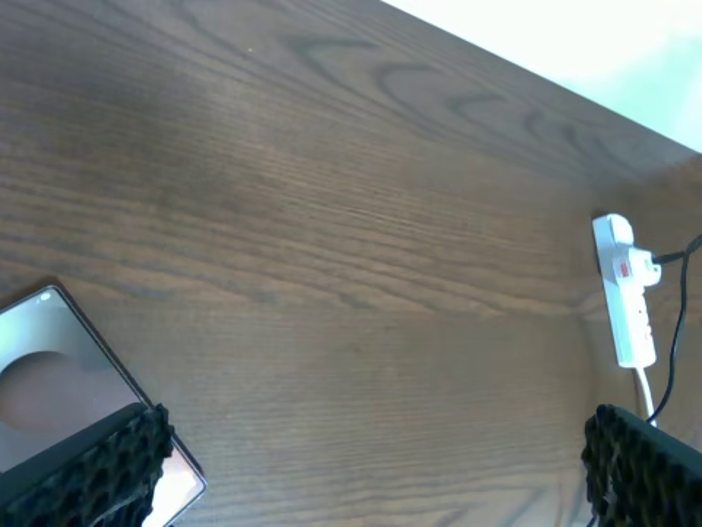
How far left/right must the TCP travel to sit in line with the phone?
a: 20.4cm to the left b: 20.4cm to the right
Answer: a: 20.4cm to the left
From the fingertips, how far forward (along the gripper axis) is the phone?
a: 3.3cm b: 14.4cm c: 6.9cm
Answer: b: 14.4cm
